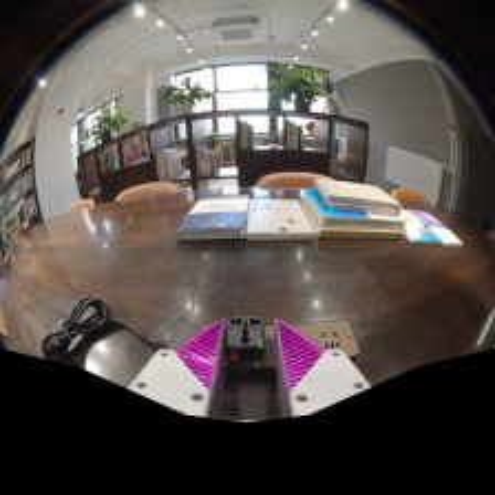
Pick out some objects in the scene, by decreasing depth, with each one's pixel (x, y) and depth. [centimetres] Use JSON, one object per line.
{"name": "green potted plant", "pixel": [184, 96], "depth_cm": 137.3}
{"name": "orange chair", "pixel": [153, 188], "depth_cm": 85.9}
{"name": "orange chair", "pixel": [275, 180], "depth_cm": 81.8}
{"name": "white book", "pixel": [270, 219], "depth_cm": 47.3}
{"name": "blue book", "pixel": [217, 217], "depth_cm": 46.7}
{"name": "white book", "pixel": [339, 193], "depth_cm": 44.0}
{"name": "blue book", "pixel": [321, 213], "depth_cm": 42.7}

